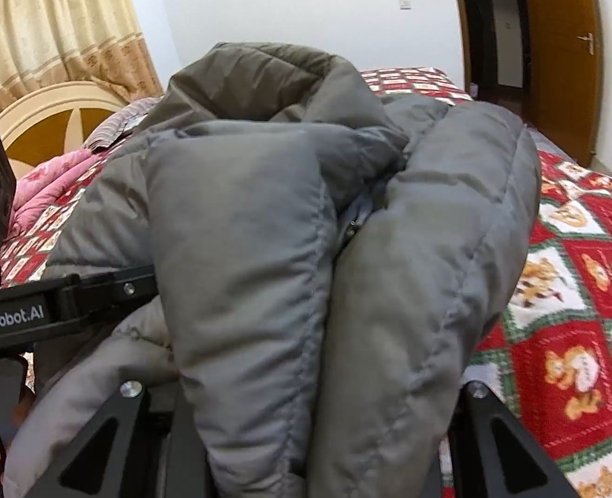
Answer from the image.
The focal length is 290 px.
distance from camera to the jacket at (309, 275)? 2.8 inches.
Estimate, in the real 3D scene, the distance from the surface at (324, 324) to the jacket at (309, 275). 0.5 inches.
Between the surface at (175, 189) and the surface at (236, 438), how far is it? 2.4 inches.
